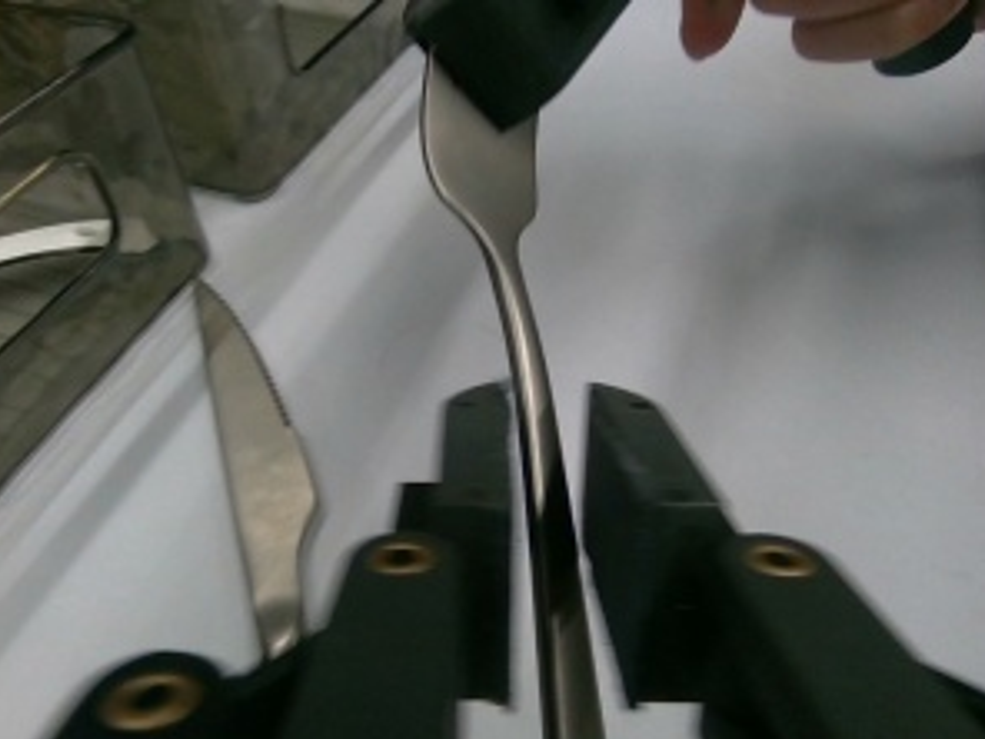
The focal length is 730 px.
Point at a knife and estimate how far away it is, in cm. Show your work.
Pixel: (264, 457)
Opposite edges: (228, 470), (303, 455)
Size in the image = √((303 − 228)² + (470 − 455)²) = 76 px
Real size ≈ 2.0 cm
Distance from the camera = focal length × real size / size in the image = 730 × 2.0 / 76 = 19.2 cm
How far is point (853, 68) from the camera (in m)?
0.33
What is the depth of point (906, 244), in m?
0.25
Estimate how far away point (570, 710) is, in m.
0.08
